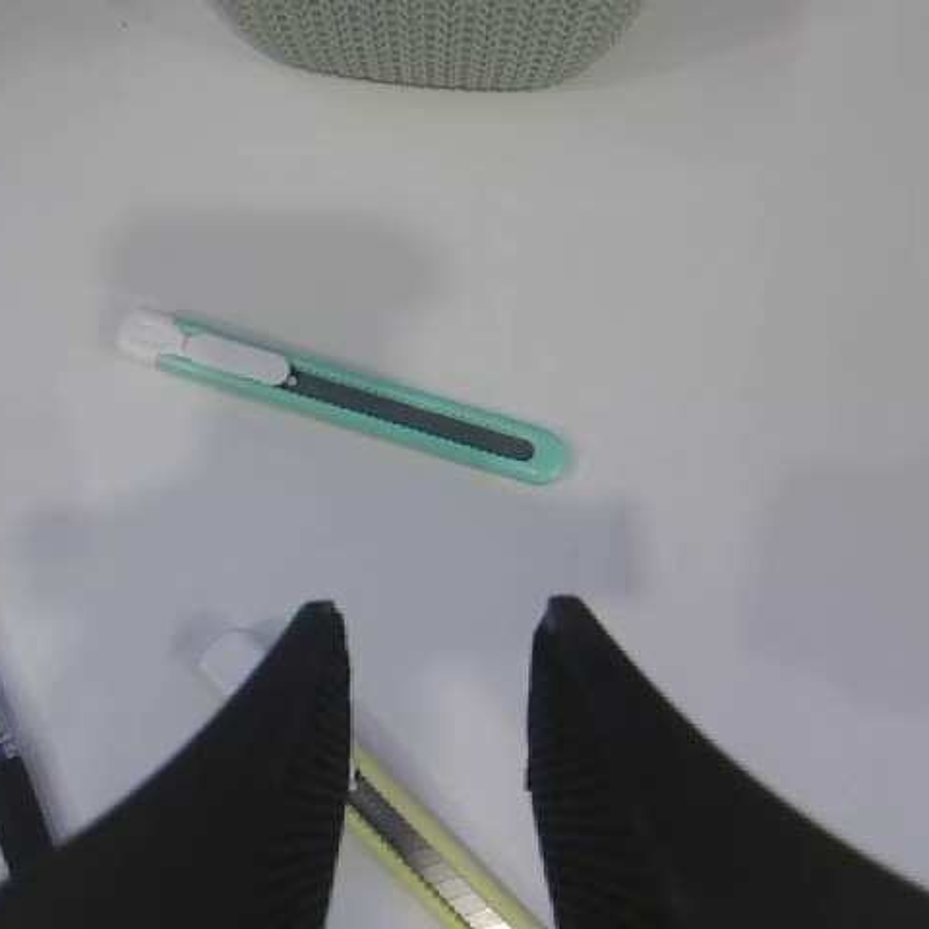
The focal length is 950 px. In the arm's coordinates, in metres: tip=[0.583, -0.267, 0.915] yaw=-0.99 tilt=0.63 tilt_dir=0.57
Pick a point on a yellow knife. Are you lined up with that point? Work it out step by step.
Yellow knife: at (419, 840)
Where the gripper would land if lowered vertically: (419, 624)
Offset right in the picture: about 0.000 m
Offset up in the picture: about -0.051 m
Picture right, in the arm's axes = (cos(yaw), sin(yaw)) = (cos(-0.99), sin(-0.99)) = (0.549, -0.836)
Picture up, in the arm's axes = (-sin(yaw), cos(yaw)) = (0.836, 0.549)
Move = offset right * picture right + offset up * picture up = 0.000 * (0.549, -0.836) + (-0.051) * (0.836, 0.549) = (-0.043, -0.028) m
Target = tip + move = (0.583, -0.267) + (-0.043, -0.028) = (0.540, -0.295) m
Distance to move = sqrt((-0.043)^2 + (-0.028)^2) = 0.051 m
Lined up (within 0.02 m)? 0.051 >= 0.02, so no
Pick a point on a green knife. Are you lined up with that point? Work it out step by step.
Green knife: at (341, 395)
Where the gripper would land if lowered vertically: (419, 624)
Offset right in the picture: about -0.022 m
Offset up in the picture: about 0.062 m
Picture right, in the arm's axes = (cos(yaw), sin(yaw)) = (cos(-0.99), sin(-0.99)) = (0.549, -0.836)
Picture up, in the arm's axes = (-sin(yaw), cos(yaw)) = (0.836, 0.549)
Move = offset right * picture right + offset up * picture up = -0.022 * (0.549, -0.836) + 0.062 * (0.836, 0.549) = (0.040, 0.052) m
Target = tip + move = (0.583, -0.267) + (0.040, 0.052) = (0.623, -0.215) m
Distance to move = sqrt(0.040^2 + 0.052^2) = 0.066 m
Lined up (within 0.02 m)? 0.066 >= 0.02, so no
